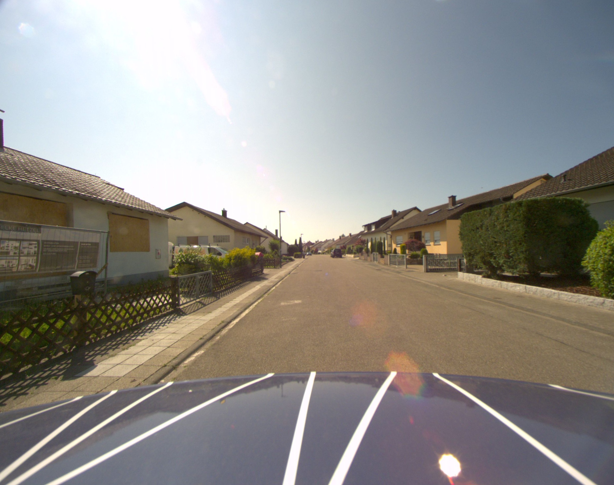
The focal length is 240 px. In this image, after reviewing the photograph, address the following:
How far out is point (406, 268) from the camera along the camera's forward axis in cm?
1737

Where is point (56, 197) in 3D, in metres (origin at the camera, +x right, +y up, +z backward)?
(-7.37, 1.30, -7.33)

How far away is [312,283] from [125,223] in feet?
29.0

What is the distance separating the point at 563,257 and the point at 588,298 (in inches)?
71.6

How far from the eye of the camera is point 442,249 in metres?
22.5

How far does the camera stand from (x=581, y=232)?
282 inches

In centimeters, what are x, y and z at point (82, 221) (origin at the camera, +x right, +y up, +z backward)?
(-812, 72, -893)

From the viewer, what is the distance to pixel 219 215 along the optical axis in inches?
1251

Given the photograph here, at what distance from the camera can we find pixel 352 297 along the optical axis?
794cm

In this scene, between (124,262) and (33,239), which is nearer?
(33,239)

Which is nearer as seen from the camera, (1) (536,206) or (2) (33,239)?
(2) (33,239)

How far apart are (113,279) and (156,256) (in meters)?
2.92

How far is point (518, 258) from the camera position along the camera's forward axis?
295 inches

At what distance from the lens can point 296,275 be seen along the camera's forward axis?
1569 cm

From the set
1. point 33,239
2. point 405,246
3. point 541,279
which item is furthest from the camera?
point 405,246

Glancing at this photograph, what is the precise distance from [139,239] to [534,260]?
1583cm

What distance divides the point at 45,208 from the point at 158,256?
527cm

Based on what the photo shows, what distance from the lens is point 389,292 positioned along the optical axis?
865 centimetres

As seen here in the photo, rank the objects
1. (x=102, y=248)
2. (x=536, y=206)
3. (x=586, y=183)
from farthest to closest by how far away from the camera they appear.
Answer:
(x=586, y=183) → (x=536, y=206) → (x=102, y=248)

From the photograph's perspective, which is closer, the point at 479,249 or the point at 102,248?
the point at 102,248

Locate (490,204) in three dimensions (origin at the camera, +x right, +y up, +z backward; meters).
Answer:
(16.39, 3.32, -20.90)

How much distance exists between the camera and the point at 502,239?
798cm

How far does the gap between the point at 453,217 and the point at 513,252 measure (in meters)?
16.3
